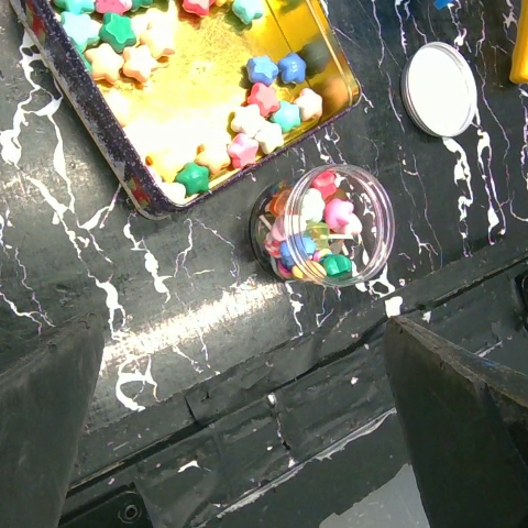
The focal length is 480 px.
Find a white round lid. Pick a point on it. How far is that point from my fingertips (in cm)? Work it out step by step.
Where the fingertips would meet: at (241, 325), depth ≈ 14.9 cm
White round lid: at (440, 88), depth ≈ 43.9 cm
Forward = object depth − fingertip depth = 43.9 − 14.9 = 29.0 cm
Right of the fingertips ≈ 18.0 cm
Down from the fingertips ≈ -18.5 cm
Distance = √(forward² + right² + down²) = √(29.0² + 18.0² + (-18.5)²) = 38.8 cm
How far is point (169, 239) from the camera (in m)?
0.328
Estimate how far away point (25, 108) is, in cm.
28.9
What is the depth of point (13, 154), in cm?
28.6
